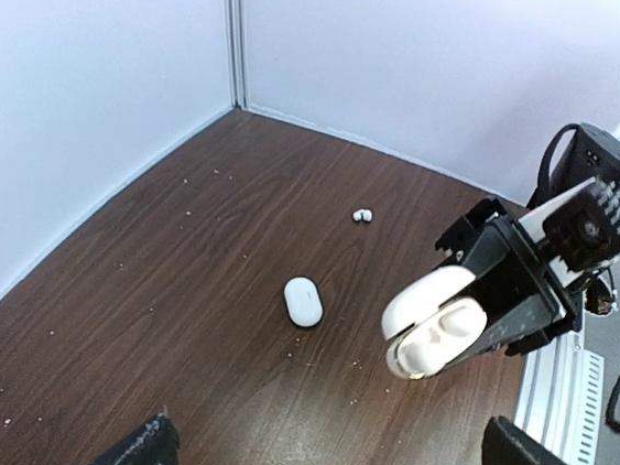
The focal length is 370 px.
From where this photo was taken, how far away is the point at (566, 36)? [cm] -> 44.5 cm
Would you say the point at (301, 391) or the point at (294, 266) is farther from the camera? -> The point at (294, 266)
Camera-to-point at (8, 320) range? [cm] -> 41.7 cm
